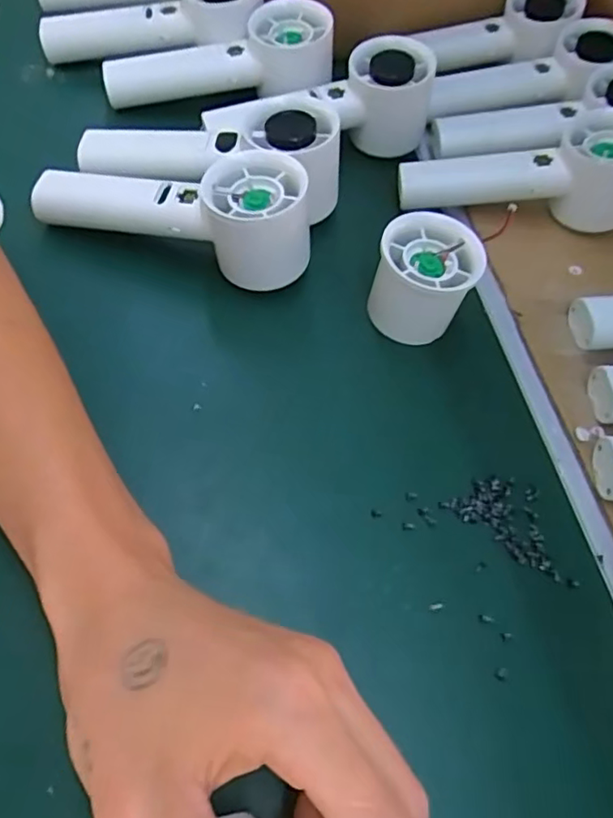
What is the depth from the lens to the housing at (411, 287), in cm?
33.9
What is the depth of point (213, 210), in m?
0.305
